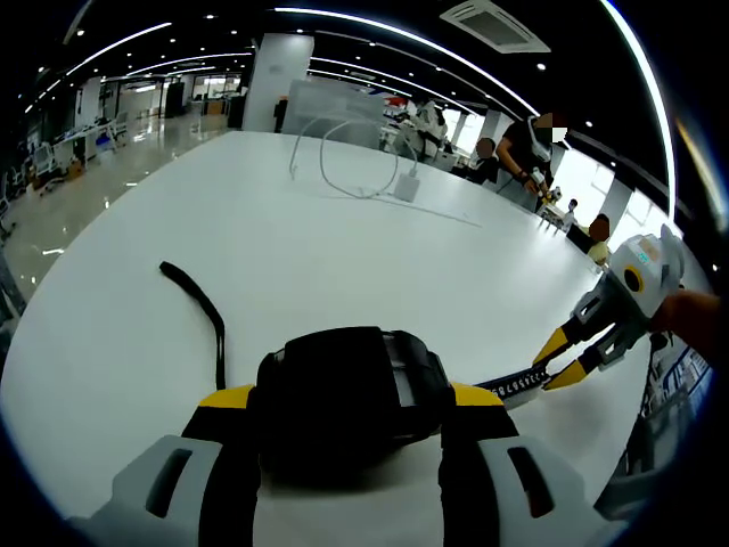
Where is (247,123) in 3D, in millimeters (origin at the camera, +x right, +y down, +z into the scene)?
(-2362, -3275, 3998)

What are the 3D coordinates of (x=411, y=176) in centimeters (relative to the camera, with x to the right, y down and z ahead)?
(10.9, -20.7, 45.7)

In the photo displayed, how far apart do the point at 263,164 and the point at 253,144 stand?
0.256 metres

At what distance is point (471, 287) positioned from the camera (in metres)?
0.306

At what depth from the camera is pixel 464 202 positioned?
686 mm

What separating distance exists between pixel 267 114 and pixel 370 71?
10.092 feet

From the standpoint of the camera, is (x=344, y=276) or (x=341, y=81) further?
(x=341, y=81)

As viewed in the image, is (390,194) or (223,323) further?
(390,194)

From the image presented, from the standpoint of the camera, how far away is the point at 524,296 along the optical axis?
33.6 centimetres

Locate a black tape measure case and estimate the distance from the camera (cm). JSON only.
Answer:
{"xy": [347, 393], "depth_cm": 7.1}

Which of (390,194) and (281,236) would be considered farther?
(390,194)

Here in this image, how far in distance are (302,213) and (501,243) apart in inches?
17.94

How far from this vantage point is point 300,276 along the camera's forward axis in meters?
0.240

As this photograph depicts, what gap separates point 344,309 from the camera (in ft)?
0.729

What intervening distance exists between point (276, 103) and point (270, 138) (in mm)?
4652

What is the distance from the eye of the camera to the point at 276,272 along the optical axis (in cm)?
23.5

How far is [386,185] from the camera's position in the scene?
56.3cm

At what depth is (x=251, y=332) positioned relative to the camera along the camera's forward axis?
0.177 meters
